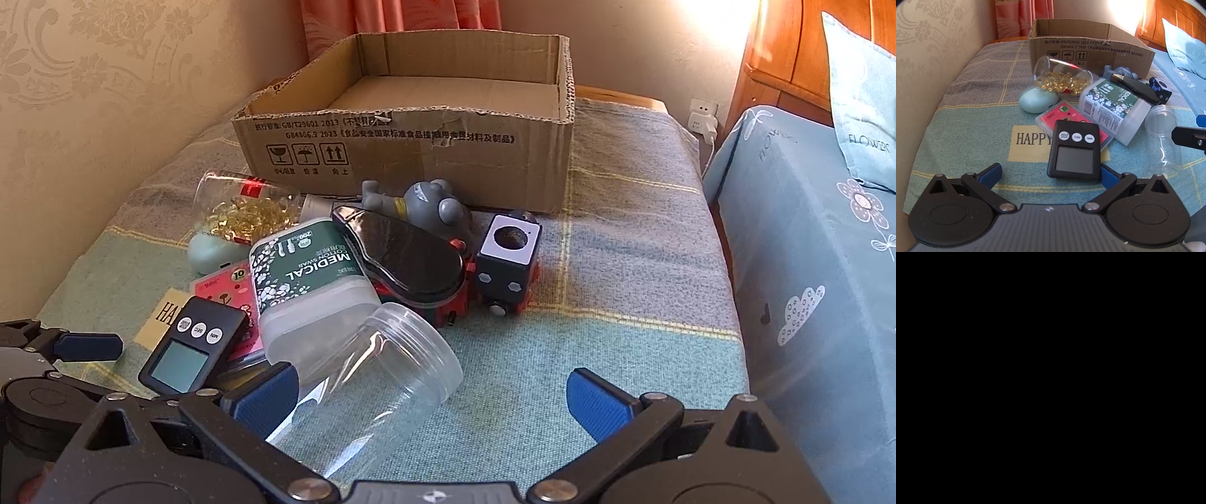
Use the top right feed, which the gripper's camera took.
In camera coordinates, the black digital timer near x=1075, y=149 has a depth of 14cm.
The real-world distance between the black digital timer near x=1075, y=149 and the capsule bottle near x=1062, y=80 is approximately 9cm.
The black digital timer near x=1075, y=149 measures 5cm across.
